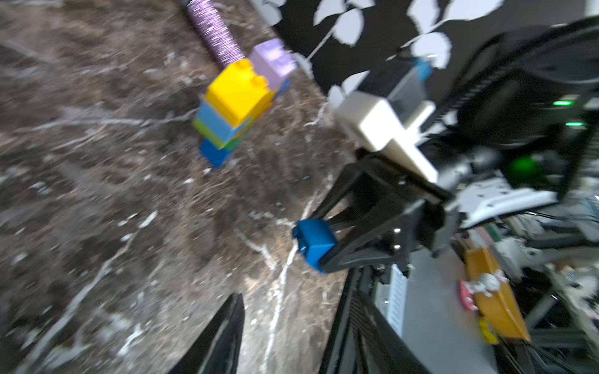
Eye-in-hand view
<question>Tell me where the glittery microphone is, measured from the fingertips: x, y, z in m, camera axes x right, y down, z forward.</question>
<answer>(-0.148, -0.306, 0.262)</answer>
